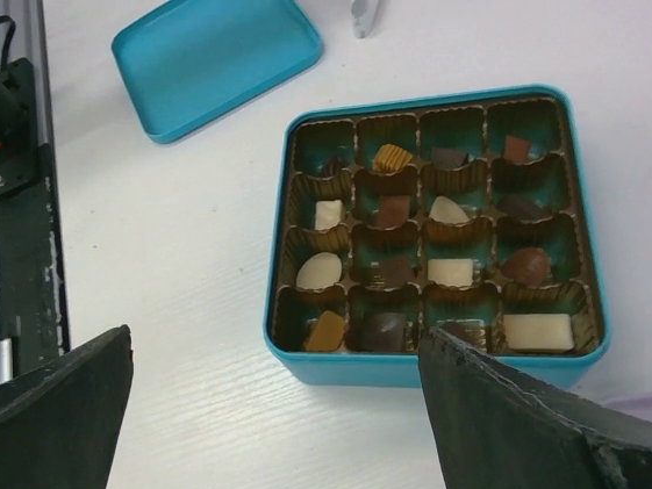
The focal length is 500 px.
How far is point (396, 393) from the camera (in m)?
0.315
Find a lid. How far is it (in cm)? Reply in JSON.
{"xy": [207, 51], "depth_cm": 50.6}
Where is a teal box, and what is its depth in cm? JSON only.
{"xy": [467, 122], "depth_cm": 33.5}
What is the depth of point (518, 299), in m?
0.290
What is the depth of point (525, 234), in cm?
30.2
